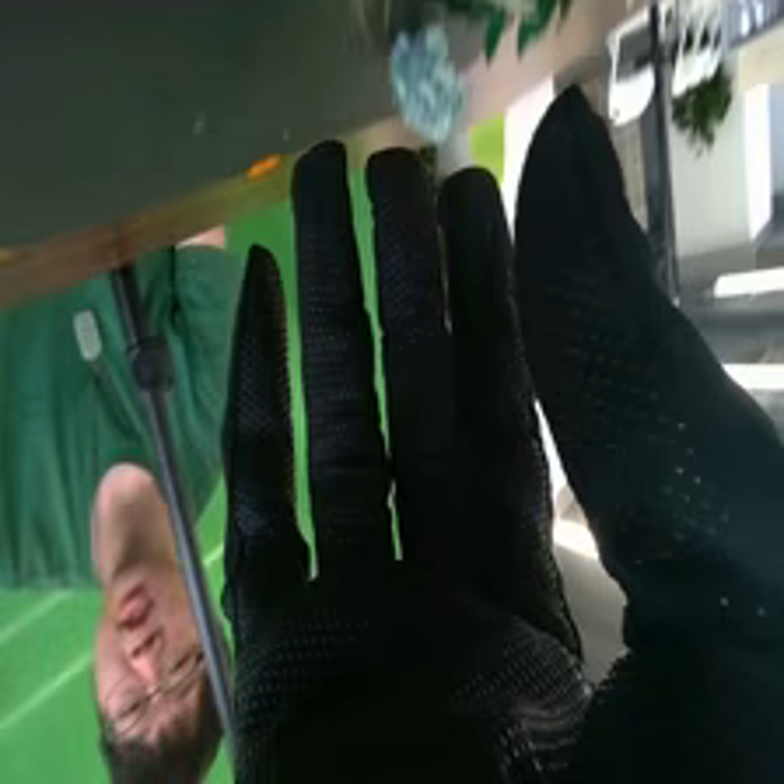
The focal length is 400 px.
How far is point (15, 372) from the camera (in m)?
0.57
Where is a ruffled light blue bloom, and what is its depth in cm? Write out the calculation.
Position in the image: (428, 89)
Opposite edges: (398, 93), (459, 78)
Size in pixels = √((459 − 398)² + (93 − 78)²) = 63 px
True size ≈ 3.1 cm
Distance from the camera = focal length × true size / size in pixels = 400 × 3.1 / 63 = 19.7 cm
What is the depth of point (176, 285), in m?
0.65
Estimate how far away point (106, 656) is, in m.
0.57
